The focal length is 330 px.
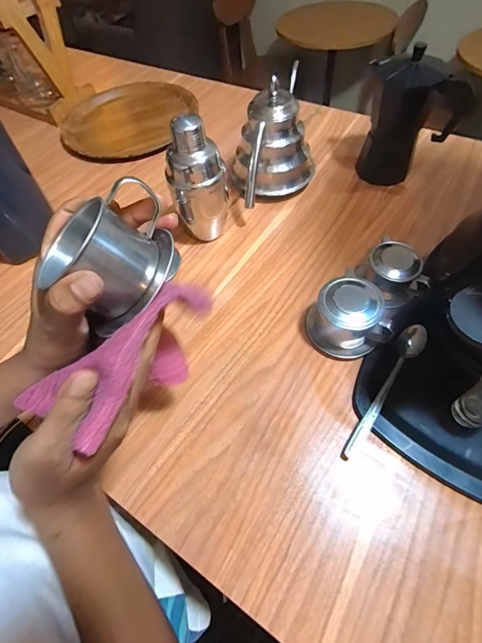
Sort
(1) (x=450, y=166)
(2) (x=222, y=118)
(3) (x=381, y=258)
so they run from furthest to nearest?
1. (2) (x=222, y=118)
2. (1) (x=450, y=166)
3. (3) (x=381, y=258)

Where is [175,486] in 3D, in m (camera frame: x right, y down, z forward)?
(-0.069, 0.172, 0.344)

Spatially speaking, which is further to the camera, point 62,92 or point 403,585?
point 62,92

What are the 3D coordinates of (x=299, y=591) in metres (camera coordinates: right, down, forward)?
(0.052, 0.238, 0.290)

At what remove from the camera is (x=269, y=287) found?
0.472m

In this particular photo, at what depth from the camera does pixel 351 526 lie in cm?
31.4

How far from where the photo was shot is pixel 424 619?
0.275 meters

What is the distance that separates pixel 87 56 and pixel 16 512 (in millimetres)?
1137

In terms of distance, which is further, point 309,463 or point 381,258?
point 381,258

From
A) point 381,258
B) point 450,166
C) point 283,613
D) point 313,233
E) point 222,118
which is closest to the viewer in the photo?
point 283,613

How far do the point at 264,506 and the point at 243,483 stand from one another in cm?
2.9

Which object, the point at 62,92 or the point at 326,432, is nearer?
the point at 326,432

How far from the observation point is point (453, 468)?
333mm

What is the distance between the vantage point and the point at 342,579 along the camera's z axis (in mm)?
294

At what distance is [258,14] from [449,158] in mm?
2075

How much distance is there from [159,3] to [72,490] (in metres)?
2.527

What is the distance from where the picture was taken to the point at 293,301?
1.494 ft

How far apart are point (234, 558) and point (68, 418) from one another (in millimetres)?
229

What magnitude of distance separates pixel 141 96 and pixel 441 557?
97.0 centimetres

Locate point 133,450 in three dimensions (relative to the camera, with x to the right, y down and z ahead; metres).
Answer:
(-0.119, 0.143, 0.365)

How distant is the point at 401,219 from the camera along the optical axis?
1.704 feet

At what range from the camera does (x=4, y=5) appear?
23.33 inches

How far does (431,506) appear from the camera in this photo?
320 mm
